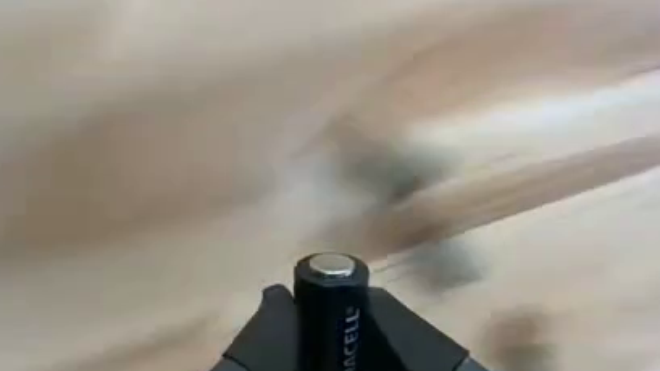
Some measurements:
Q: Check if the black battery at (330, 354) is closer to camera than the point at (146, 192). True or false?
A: True
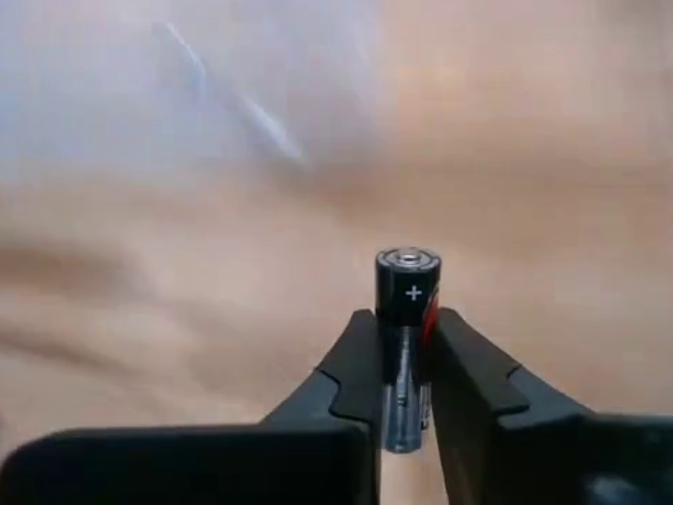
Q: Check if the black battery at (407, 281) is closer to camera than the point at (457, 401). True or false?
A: False
